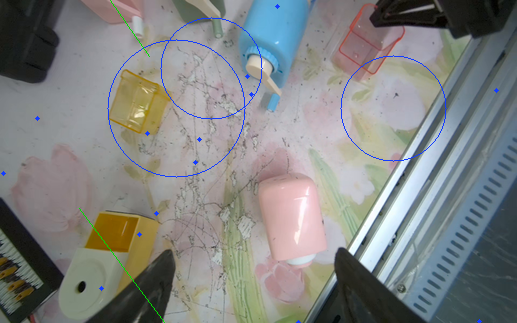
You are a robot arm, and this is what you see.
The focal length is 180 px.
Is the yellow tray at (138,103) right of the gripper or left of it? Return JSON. {"estimate": "left"}
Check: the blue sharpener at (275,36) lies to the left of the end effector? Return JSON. {"estimate": false}
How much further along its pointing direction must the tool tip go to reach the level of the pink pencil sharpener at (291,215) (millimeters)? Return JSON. {"estimate_mm": 57}
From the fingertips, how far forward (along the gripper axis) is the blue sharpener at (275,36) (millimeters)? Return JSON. {"estimate_mm": 118}
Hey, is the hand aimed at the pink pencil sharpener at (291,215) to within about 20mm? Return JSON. {"estimate": false}
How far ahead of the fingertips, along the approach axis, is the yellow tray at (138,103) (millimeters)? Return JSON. {"estimate_mm": 184}
